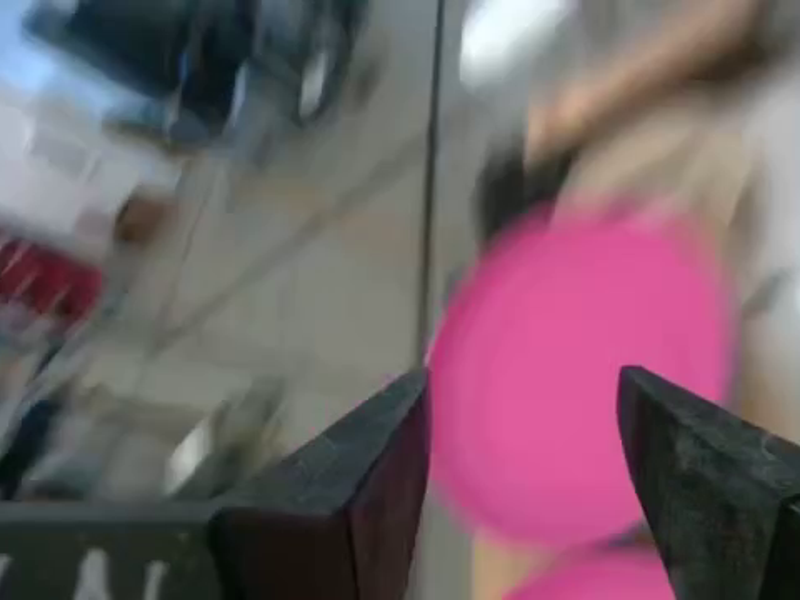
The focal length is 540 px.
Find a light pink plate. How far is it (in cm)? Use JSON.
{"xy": [592, 297], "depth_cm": 29.2}
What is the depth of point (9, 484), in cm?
182.4
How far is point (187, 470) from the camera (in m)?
2.42
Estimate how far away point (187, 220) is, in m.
4.60
